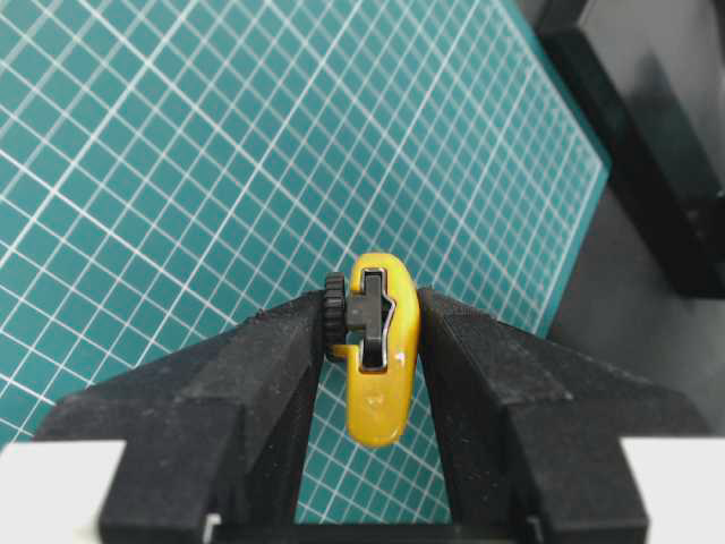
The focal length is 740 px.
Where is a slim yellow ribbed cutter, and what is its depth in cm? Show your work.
Location: (381, 306)
Endpoints: (372, 253), (372, 445)
Apparent size = 445 - 253 = 192 px
Physical size ≈ 3.8 cm
Distance = focal length × physical size / apparent size = 740 × 3.8 / 192 = 14.6 cm
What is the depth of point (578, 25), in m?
0.297
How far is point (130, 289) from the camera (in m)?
0.202
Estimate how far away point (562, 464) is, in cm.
8.0
